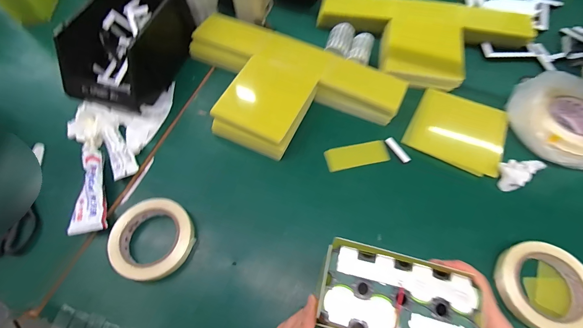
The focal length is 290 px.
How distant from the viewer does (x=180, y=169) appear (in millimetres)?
491

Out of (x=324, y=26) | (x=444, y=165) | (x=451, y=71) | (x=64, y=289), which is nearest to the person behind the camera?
(x=64, y=289)

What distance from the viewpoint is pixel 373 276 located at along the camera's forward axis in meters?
0.273

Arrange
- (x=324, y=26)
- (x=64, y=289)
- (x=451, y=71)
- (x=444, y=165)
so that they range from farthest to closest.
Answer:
(x=324, y=26) > (x=451, y=71) > (x=444, y=165) > (x=64, y=289)

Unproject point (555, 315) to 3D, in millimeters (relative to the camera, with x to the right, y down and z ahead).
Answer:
(339, 194, 373)

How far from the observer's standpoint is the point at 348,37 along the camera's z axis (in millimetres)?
574

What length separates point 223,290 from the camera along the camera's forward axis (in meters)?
0.397

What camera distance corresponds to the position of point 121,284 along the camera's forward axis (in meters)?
0.397

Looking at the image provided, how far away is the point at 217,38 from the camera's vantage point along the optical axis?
1.964 ft

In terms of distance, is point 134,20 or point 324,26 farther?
point 324,26

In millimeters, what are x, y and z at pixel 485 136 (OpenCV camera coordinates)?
(329, -47, 493)

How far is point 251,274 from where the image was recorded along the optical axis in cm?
40.8

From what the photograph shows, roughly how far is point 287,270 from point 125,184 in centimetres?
29.5

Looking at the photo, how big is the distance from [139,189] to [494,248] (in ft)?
1.802

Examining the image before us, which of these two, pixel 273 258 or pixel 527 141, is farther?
pixel 527 141

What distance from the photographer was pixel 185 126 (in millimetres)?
535

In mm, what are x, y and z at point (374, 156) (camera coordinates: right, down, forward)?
(141, -13, 493)

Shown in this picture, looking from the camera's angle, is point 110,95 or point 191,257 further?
point 110,95

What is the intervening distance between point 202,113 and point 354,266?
40.7cm

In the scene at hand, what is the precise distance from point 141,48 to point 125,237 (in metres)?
0.302

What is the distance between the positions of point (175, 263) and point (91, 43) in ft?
1.400

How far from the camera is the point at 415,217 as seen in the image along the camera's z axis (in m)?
0.443

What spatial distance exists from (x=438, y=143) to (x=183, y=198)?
43.2 centimetres
